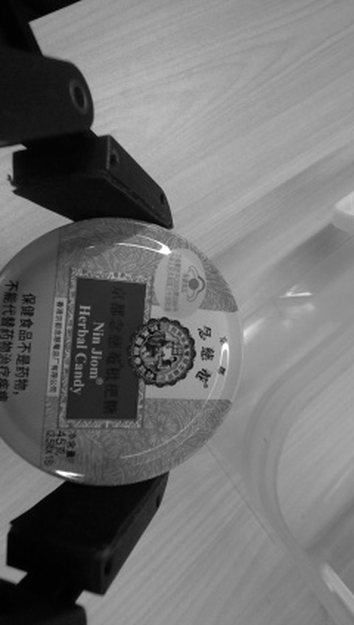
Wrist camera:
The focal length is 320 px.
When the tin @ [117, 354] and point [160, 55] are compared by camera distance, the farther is point [160, 55].
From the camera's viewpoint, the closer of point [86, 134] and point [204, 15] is point [86, 134].
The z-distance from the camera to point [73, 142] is 6.5 cm.
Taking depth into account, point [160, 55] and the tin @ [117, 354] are 20.2 cm apart.
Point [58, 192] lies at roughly 7.1 cm from the camera.
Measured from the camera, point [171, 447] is 7.8 cm away.
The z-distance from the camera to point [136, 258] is 7.9 cm.
